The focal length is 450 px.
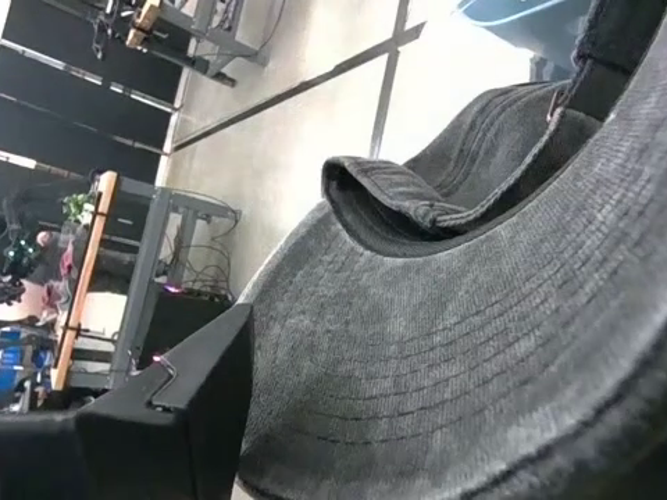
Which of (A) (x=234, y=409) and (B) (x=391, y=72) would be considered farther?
(B) (x=391, y=72)

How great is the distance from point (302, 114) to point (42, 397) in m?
2.249

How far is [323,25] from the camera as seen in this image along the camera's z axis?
2339mm

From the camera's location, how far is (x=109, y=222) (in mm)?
2416

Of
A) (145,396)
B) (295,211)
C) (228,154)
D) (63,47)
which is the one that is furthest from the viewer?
(63,47)

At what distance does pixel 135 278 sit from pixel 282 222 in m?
0.896

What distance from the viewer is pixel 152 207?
257.9 cm

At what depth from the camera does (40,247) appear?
254.8 centimetres

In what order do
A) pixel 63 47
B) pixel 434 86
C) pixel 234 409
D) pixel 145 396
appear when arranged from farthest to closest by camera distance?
pixel 63 47
pixel 434 86
pixel 234 409
pixel 145 396

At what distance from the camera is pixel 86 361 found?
8.497ft

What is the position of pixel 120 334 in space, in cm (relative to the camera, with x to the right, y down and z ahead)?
(-117.6, 46.3, 243.2)

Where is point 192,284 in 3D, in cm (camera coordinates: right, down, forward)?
(-86.4, 20.8, 272.5)

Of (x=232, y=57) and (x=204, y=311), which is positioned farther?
(x=232, y=57)

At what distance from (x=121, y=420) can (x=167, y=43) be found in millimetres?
3738

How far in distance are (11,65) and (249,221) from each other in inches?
101.33

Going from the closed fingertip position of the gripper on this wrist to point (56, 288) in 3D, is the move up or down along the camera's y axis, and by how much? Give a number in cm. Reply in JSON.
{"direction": "down", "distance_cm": 20.9}

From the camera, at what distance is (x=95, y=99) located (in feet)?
12.266

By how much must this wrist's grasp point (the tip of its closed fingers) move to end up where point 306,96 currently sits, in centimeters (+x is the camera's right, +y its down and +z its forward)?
(-14.9, -81.4, 222.1)

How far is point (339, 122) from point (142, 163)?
8.416 ft

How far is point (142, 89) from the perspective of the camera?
3.939 meters

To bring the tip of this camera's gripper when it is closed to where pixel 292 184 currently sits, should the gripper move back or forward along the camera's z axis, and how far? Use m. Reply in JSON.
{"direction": "forward", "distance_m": 2.172}

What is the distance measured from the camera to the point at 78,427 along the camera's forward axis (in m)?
0.039

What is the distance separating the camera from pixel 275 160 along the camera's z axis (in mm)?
2469

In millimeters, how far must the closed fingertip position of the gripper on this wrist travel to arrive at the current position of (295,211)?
2114

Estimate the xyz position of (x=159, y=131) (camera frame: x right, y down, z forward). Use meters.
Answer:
(-1.570, -1.068, 3.997)

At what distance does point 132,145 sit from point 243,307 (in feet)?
14.002

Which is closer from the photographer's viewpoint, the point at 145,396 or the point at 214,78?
the point at 145,396
